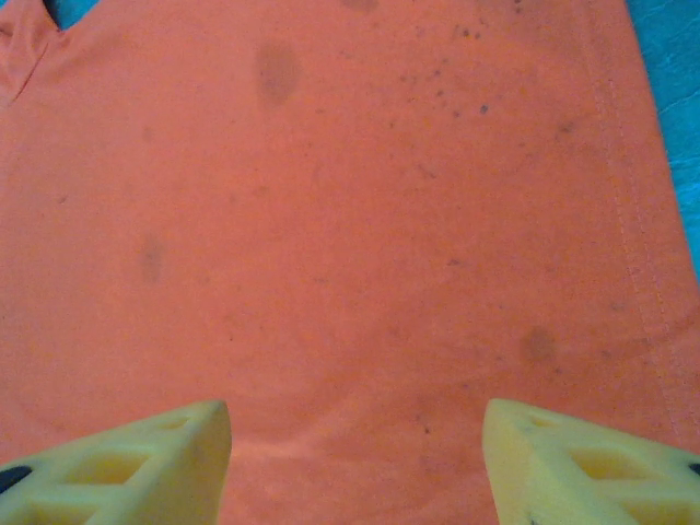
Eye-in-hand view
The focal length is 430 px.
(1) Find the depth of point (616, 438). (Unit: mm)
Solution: Roughly 72 mm from the viewpoint.
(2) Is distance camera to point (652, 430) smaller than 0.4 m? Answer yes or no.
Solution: Yes
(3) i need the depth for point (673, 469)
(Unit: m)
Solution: Close to 0.062 m.
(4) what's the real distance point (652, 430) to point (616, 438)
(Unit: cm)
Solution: That's roughly 10.4 cm.
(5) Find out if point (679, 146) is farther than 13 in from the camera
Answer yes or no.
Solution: No
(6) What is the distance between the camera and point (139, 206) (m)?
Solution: About 0.289 m from the camera.
